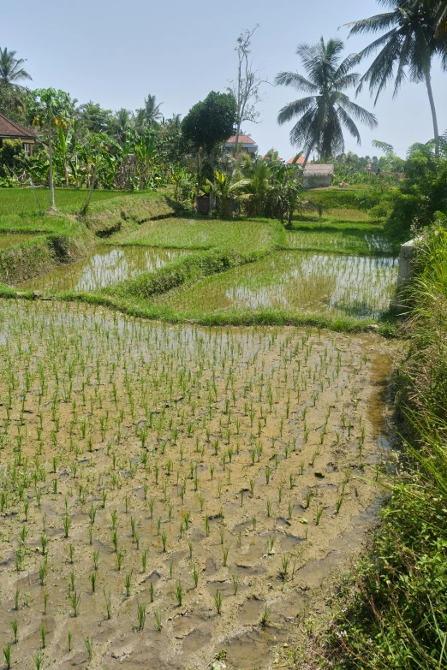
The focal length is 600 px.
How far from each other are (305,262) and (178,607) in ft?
34.1

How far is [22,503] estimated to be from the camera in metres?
3.48

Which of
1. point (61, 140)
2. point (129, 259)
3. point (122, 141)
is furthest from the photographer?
point (122, 141)

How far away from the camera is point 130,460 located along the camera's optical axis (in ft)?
13.2

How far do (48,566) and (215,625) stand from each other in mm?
902

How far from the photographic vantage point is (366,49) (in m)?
20.4

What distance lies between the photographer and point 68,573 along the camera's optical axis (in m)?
2.91

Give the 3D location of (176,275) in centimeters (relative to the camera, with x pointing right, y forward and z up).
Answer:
(-76, 973, 98)

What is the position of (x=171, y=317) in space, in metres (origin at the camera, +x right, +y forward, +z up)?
(-0.66, 7.54, 0.22)

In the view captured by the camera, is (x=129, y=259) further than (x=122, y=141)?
No

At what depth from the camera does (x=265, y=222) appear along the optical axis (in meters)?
18.1

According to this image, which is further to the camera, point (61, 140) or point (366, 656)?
point (61, 140)

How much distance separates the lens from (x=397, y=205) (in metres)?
15.0

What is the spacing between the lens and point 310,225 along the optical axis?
1895 cm

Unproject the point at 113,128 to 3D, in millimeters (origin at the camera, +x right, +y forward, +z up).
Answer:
(-5410, 29312, 10147)

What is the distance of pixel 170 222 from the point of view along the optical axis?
18000mm

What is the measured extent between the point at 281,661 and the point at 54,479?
6.00 ft

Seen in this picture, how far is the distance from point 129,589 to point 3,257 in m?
7.62

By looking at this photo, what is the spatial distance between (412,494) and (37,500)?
2.12 m

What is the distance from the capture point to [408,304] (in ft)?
25.0

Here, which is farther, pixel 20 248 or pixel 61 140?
pixel 61 140

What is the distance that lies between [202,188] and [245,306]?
1262 centimetres

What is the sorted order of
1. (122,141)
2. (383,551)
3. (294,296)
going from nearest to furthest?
(383,551)
(294,296)
(122,141)
